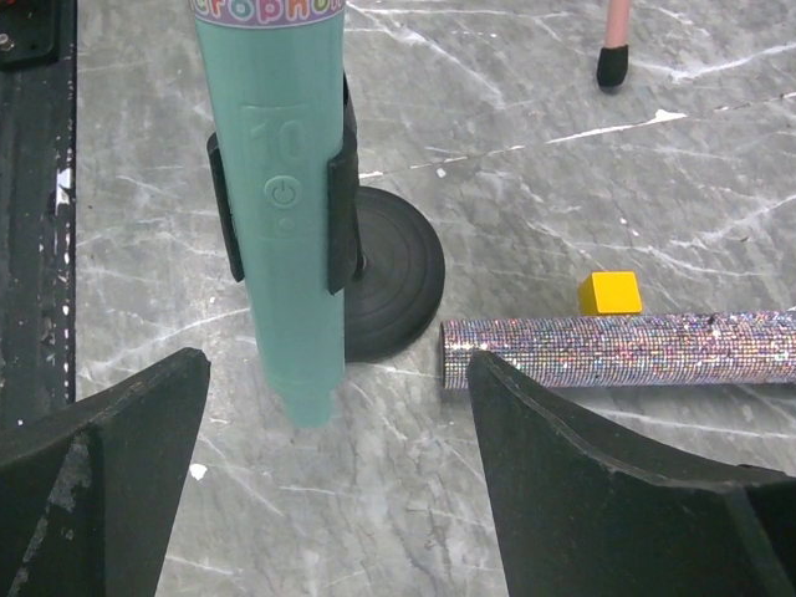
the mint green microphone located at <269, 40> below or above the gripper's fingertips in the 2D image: above
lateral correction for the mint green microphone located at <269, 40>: left
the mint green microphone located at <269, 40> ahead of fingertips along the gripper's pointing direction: 0.03 metres
